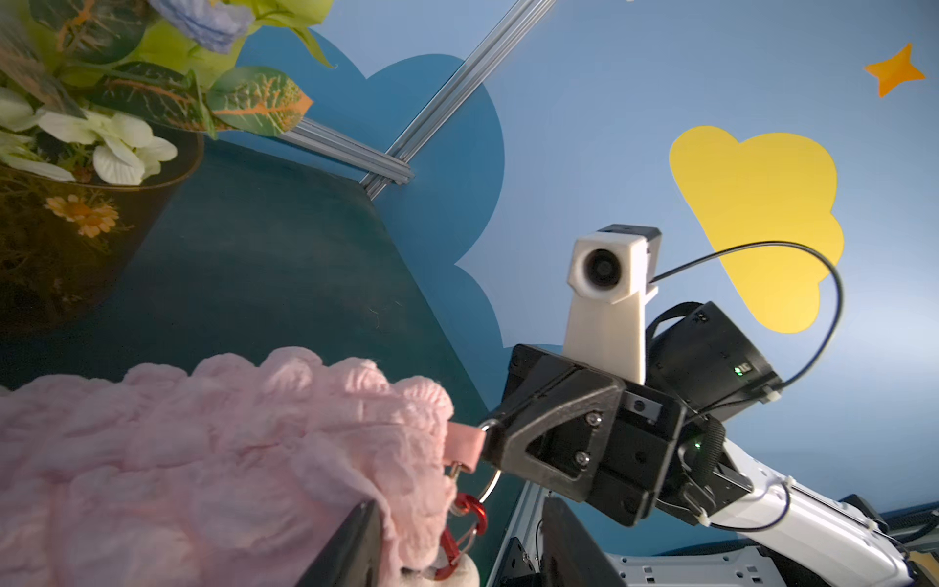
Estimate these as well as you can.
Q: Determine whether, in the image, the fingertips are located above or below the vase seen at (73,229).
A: Below.
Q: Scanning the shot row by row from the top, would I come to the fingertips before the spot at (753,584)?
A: Yes.
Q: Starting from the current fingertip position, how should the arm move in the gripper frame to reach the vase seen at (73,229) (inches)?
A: Left 8.8 inches, up 1.8 inches and forward 5.1 inches.
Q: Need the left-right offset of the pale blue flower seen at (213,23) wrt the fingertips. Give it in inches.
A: Left 4.8 inches.
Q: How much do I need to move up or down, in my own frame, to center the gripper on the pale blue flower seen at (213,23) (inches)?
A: Up 5.4 inches.
